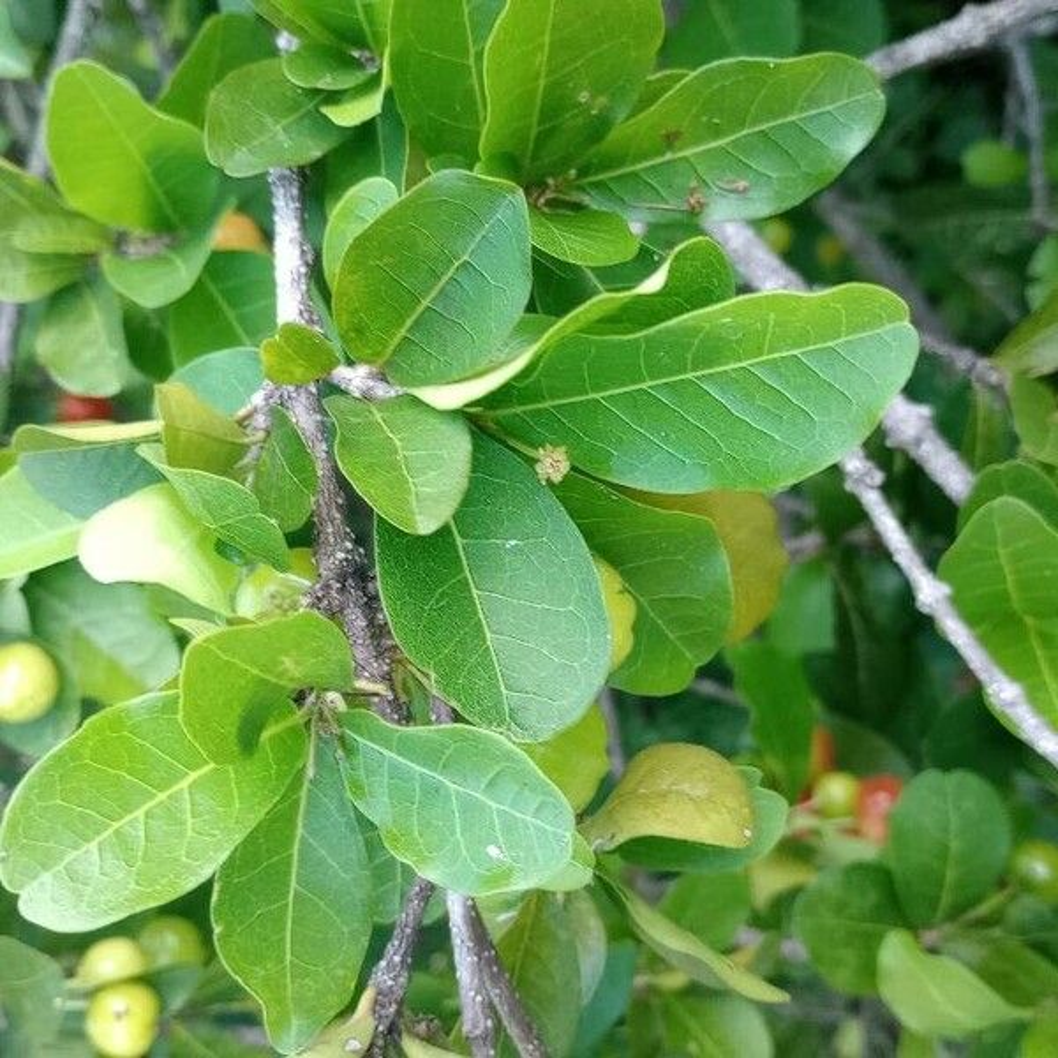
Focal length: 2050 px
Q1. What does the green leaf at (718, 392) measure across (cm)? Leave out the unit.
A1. 1.9

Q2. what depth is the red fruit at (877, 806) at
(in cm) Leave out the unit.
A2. 34.8

